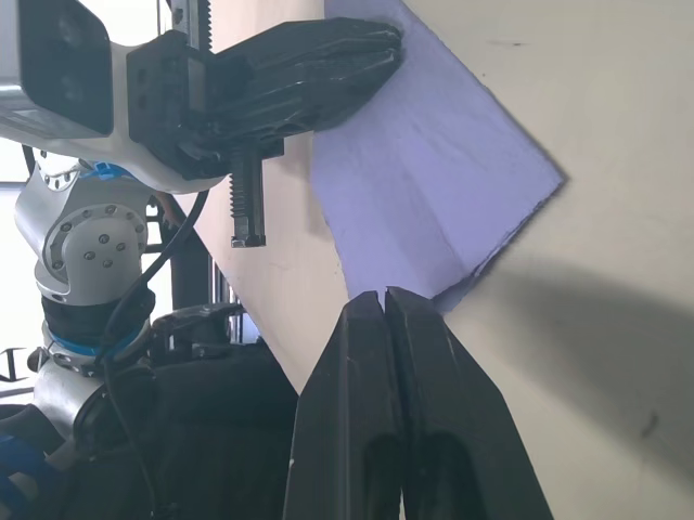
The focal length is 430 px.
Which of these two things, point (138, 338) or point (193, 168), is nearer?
point (193, 168)

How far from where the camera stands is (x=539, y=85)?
9.9 cm

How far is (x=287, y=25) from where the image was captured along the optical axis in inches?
5.61

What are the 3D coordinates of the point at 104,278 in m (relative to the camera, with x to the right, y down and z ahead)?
(-0.140, 0.013, 0.244)

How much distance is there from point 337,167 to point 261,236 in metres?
0.042

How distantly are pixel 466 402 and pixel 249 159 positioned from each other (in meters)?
0.136

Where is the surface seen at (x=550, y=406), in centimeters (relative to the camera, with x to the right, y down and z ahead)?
(5.0, 3.7, 10.3)

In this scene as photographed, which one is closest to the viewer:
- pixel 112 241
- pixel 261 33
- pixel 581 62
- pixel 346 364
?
pixel 346 364

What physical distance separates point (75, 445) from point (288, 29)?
11.59 inches

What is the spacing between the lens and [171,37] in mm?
150

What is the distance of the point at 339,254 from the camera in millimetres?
187

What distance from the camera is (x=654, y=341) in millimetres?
82

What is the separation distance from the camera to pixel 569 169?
94 millimetres

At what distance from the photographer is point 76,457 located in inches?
11.19

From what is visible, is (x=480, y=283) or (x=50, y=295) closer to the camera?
(x=480, y=283)

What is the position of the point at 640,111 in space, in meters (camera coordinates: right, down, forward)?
(0.057, -0.028, 0.081)

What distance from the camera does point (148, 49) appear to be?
15.3 cm

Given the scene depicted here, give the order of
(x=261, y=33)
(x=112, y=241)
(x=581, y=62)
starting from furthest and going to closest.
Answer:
(x=112, y=241)
(x=261, y=33)
(x=581, y=62)

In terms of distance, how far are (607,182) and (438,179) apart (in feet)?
0.162

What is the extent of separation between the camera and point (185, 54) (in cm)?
15.1

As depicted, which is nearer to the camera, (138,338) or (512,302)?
(512,302)

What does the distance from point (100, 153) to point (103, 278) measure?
0.372 feet

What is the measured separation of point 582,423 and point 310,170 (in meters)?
0.153
